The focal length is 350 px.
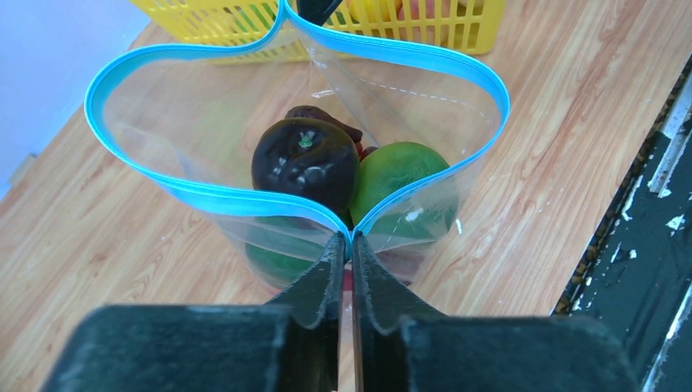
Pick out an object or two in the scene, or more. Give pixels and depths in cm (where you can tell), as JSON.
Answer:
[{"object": "teal-blue zipper", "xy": [204, 196]}, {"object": "dark purple fruit", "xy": [304, 162], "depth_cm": 17.7}, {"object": "green fruit", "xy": [395, 175], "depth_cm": 20.0}]

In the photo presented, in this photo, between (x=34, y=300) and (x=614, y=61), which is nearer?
(x=614, y=61)

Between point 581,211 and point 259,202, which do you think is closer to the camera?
point 259,202

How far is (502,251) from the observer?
0.323 meters

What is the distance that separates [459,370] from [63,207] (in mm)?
628

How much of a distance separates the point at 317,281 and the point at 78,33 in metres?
0.665

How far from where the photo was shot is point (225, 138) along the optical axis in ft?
1.494

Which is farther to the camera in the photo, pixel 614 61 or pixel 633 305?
pixel 614 61

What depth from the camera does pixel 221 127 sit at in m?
0.463

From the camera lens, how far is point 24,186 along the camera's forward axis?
532mm

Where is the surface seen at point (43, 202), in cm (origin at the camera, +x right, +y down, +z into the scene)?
(-45.1, 0.5, 50.9)

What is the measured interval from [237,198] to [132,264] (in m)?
0.367

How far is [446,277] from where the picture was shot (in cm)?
32.9

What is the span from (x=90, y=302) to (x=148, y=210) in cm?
12.9

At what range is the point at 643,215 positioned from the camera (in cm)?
30.3

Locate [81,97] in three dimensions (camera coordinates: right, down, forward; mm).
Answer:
(-446, -168, 573)

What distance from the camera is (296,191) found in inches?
7.00

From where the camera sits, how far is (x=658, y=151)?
317mm
